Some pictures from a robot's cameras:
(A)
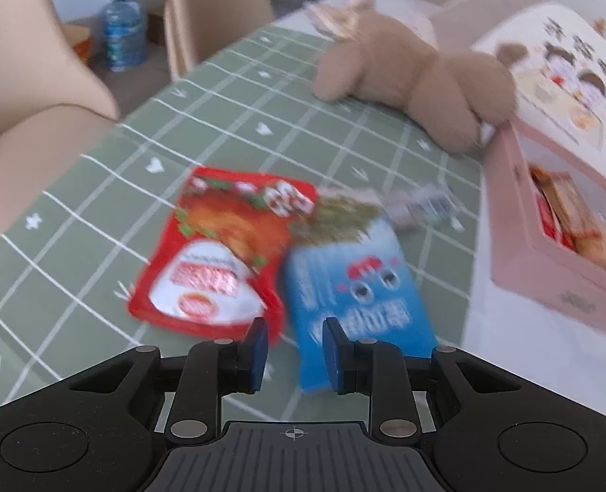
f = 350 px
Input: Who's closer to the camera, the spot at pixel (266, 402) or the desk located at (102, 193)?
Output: the spot at pixel (266, 402)
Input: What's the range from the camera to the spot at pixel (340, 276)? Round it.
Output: approx. 23 cm
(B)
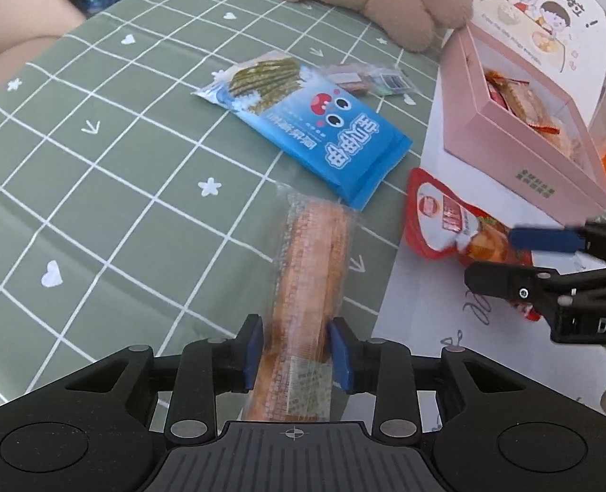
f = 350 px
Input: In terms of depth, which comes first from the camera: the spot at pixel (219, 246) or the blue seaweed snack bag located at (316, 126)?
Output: the spot at pixel (219, 246)
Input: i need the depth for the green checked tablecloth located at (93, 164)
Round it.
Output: approx. 19 cm
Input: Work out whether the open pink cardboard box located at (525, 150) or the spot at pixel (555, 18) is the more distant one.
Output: the spot at pixel (555, 18)
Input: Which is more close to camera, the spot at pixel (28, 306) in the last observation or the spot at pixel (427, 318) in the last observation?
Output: the spot at pixel (28, 306) in the last observation
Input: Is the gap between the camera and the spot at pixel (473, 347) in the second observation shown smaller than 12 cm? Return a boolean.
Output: false
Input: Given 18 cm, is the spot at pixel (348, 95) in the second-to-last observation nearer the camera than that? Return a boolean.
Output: false
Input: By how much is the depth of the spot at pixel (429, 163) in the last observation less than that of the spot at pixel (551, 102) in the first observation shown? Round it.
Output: 13 cm
